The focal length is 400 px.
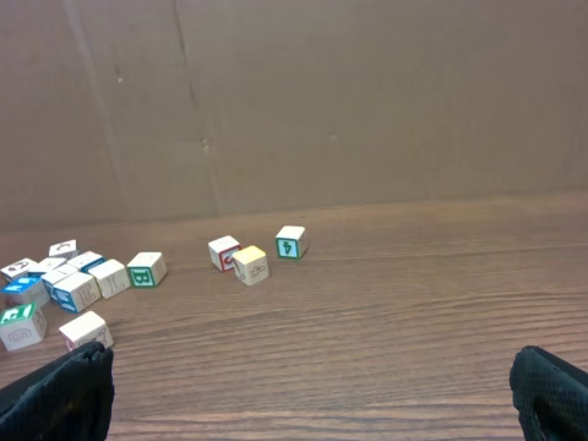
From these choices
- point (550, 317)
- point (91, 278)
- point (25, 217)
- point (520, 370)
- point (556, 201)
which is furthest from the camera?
point (25, 217)

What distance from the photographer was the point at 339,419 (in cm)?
28.8

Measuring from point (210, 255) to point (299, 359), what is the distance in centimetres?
23.5

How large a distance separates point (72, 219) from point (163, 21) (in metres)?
0.355

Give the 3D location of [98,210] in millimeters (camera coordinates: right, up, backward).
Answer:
(-315, 17, -665)

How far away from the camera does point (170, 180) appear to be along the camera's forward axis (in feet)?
2.080

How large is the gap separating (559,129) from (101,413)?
2.169 feet

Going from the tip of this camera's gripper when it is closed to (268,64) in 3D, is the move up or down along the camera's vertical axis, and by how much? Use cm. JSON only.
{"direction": "up", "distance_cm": 24.9}

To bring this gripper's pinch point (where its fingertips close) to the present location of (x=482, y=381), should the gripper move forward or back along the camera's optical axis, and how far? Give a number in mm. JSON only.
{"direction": "forward", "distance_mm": 204}

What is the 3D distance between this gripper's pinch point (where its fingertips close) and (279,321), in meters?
0.308

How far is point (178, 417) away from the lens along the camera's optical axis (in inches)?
12.19

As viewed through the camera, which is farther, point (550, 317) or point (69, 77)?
point (69, 77)

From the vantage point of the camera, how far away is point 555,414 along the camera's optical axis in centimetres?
7.6

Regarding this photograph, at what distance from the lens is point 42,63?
1.858 ft

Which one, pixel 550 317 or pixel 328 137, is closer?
pixel 550 317

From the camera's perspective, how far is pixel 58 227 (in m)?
0.685

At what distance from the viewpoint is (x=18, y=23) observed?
1.789 ft

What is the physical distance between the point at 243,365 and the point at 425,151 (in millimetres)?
411

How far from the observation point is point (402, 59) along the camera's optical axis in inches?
20.91

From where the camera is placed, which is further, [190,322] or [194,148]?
[194,148]

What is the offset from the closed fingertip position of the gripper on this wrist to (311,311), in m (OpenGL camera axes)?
(0.012, -0.058, -0.308)

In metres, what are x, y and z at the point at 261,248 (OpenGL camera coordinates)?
(-0.042, -0.037, -0.538)

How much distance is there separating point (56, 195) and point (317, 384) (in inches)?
21.65

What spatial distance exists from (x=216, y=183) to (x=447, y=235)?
1.159 ft

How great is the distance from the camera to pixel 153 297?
46.1 cm

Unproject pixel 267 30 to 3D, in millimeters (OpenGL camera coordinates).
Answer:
(-34, 252, -527)

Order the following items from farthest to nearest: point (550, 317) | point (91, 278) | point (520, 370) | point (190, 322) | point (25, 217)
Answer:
1. point (25, 217)
2. point (91, 278)
3. point (190, 322)
4. point (550, 317)
5. point (520, 370)
